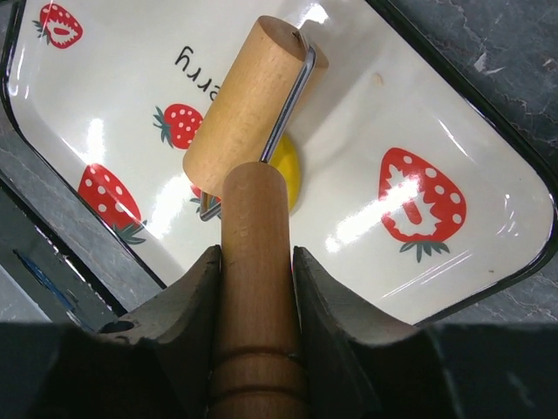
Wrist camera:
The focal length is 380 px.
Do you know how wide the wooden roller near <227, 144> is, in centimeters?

Looks like 3 cm.

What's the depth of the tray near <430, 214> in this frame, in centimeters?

I'd estimate 21 cm.

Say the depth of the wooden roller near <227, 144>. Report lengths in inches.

Close to 8 in.

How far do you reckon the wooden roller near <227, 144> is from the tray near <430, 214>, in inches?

Roughly 5 in.

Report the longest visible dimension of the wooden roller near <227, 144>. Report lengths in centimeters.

Somewhere around 10 cm.

